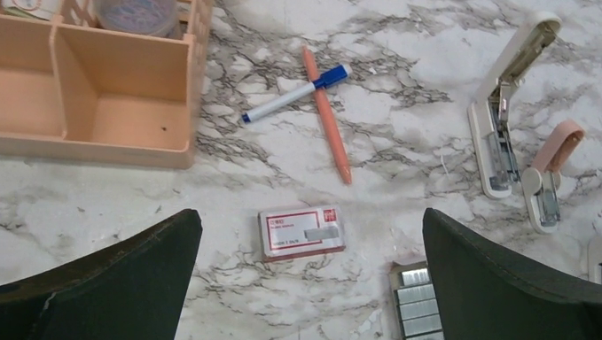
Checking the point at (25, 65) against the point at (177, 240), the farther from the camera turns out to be the point at (25, 65).
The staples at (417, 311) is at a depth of 32 centimetres.
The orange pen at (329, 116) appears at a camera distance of 35 centimetres.
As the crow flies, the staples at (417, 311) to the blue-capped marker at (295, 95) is 22 centimetres.
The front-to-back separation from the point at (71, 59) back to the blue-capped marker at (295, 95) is 8 centimetres.
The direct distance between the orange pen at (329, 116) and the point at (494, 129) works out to 16 centimetres.
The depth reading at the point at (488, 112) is 36 centimetres.
